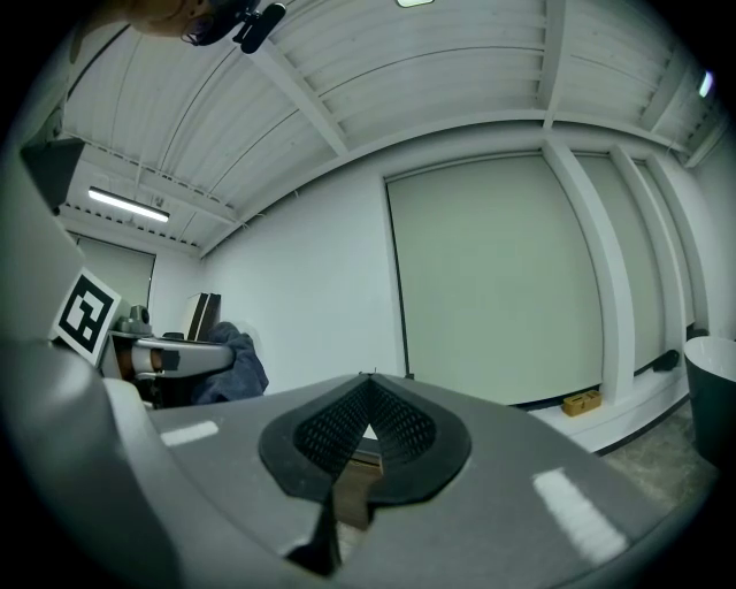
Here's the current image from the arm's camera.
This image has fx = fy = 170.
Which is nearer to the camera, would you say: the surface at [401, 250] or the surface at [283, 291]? The surface at [401, 250], I think.
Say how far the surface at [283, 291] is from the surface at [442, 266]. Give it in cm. 137.3 centimetres or so.
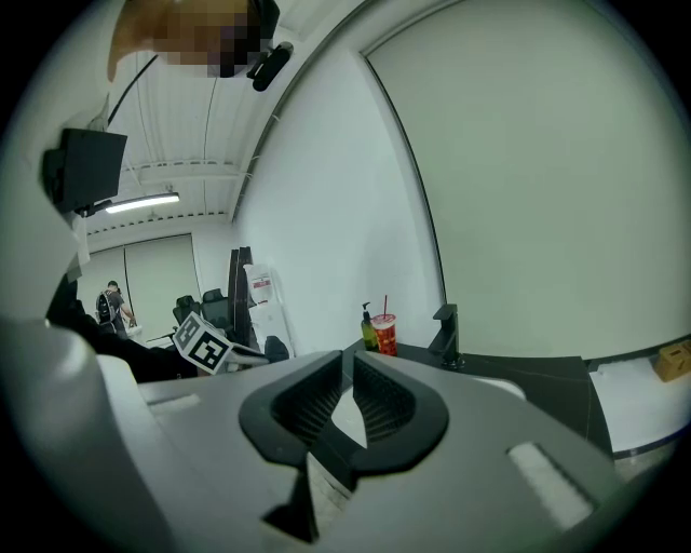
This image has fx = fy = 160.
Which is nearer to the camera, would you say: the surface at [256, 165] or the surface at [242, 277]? The surface at [256, 165], I think.
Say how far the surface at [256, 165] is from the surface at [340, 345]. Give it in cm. 227.8 centimetres or so.
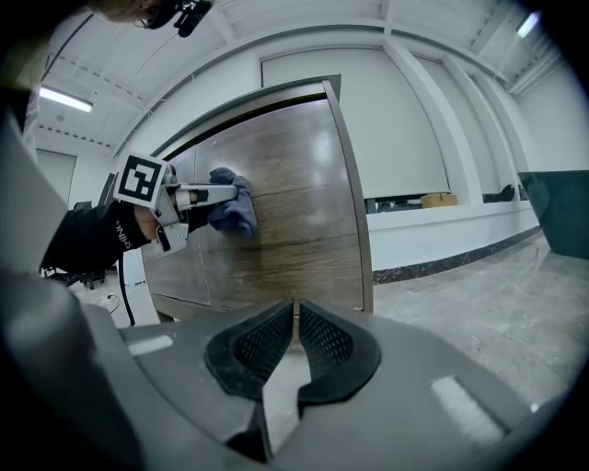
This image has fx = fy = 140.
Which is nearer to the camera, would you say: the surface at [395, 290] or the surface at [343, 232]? The surface at [343, 232], I think.
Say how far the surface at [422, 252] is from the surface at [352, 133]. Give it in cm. 94.7 centimetres or so.
